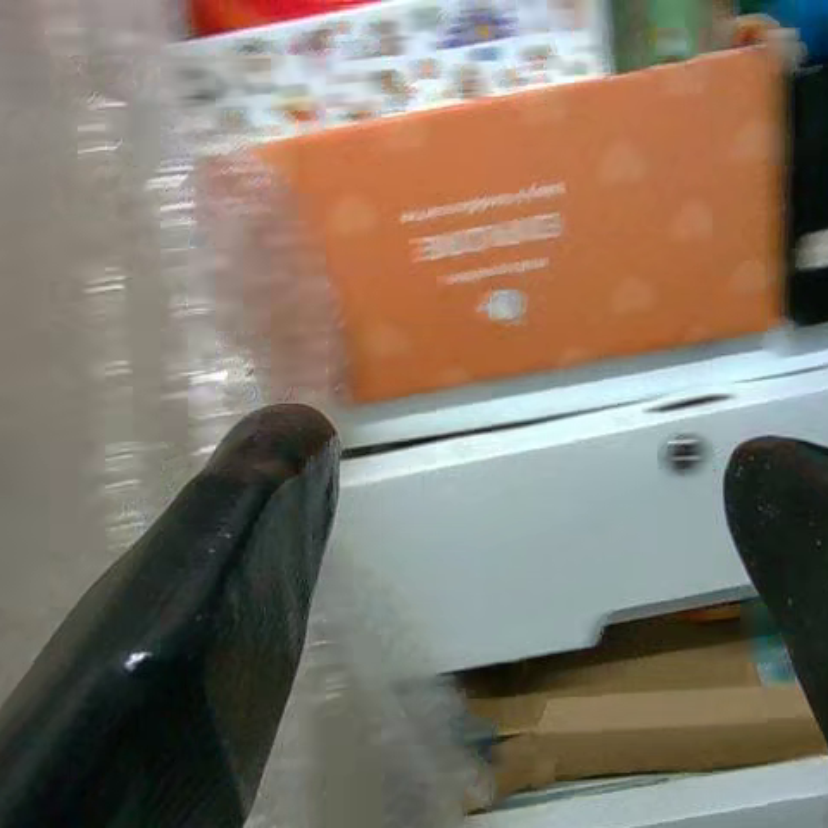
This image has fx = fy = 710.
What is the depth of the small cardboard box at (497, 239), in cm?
32.8
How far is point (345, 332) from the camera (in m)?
0.342
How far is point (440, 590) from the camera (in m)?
0.386
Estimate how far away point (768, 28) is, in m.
0.303
